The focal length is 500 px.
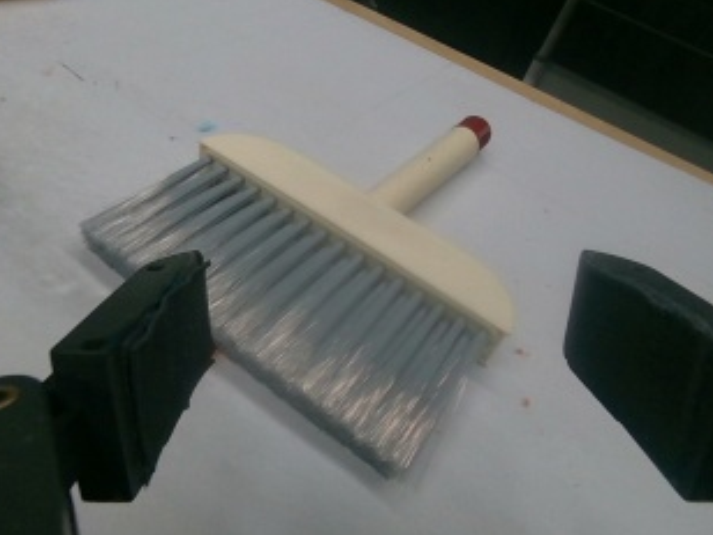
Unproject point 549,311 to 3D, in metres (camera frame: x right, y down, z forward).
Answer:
(0.093, 0.021, 0.244)

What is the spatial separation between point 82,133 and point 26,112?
0.03m

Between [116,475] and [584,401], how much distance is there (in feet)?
0.63

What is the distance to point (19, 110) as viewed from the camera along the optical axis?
246 mm

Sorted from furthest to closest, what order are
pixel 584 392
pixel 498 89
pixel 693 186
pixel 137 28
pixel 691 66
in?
pixel 691 66 → pixel 498 89 → pixel 693 186 → pixel 137 28 → pixel 584 392

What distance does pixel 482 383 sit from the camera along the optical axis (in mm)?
202

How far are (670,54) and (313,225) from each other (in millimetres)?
1545

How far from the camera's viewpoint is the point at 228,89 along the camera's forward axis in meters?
0.32

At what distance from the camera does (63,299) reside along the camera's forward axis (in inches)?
6.96

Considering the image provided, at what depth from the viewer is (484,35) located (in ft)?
5.49

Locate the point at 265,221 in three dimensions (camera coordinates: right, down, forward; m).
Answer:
(-0.038, -0.019, 0.211)

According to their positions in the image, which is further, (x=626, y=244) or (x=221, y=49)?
(x=221, y=49)

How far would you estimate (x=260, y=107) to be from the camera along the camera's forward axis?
1.014 ft

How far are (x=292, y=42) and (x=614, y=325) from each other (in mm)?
374

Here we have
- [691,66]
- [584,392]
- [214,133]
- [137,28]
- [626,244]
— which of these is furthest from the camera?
[691,66]

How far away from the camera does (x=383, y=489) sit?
0.16m

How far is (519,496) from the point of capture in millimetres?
171

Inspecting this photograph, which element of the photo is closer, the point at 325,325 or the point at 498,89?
the point at 325,325

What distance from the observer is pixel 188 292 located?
0.09 meters

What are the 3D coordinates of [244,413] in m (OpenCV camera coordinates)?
(-0.037, 0.048, 0.165)

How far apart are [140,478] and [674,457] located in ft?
0.25

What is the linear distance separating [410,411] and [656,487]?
0.335 ft

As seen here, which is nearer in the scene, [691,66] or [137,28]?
[137,28]
